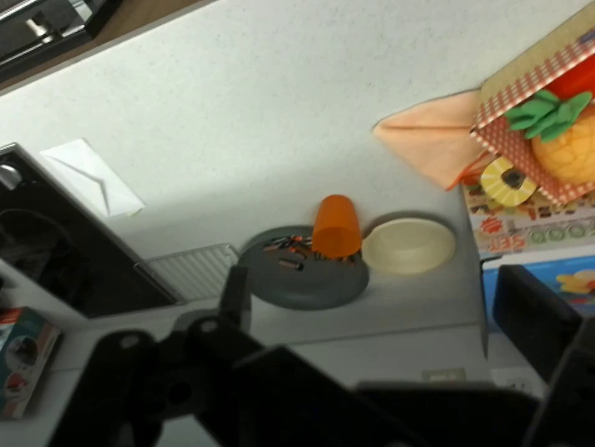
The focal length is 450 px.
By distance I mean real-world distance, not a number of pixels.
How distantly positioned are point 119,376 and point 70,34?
790mm

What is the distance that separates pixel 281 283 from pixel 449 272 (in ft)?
1.031

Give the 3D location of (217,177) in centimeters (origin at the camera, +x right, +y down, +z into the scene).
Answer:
(-13.2, -7.6, 74.3)

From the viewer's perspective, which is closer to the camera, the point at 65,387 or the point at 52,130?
the point at 52,130

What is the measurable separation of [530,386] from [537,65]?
1.542ft

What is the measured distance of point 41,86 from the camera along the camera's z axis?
63.1 centimetres

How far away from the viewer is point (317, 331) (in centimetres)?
89.9

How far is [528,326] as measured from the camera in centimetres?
14.0

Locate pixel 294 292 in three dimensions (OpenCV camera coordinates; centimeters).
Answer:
(-0.6, 13.7, 90.1)

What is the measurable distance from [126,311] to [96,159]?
1.560 feet

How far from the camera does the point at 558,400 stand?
0.275 feet

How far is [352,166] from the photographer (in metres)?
0.703

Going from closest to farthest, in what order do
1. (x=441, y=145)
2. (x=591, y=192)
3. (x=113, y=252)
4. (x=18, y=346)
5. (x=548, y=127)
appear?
1. (x=548, y=127)
2. (x=591, y=192)
3. (x=441, y=145)
4. (x=113, y=252)
5. (x=18, y=346)

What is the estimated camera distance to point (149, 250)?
912 mm

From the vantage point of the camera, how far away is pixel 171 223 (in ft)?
2.763

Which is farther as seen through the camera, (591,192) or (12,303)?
(12,303)

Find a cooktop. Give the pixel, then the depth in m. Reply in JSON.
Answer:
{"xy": [38, 230], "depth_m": 0.870}

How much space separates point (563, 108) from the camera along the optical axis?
50.2 centimetres
